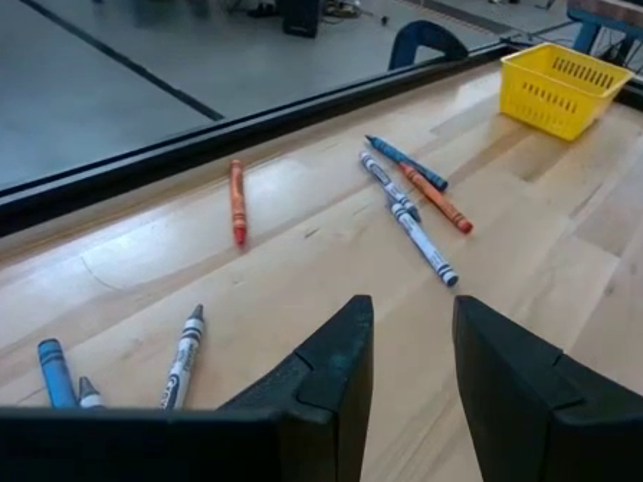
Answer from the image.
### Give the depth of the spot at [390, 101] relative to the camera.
49.0 cm

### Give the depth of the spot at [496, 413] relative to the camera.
7.5 cm

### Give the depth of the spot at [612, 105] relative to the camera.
57.7 cm

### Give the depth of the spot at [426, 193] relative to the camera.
35.1 cm

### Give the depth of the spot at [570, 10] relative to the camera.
145.1 cm

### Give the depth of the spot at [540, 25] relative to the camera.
446.8 cm

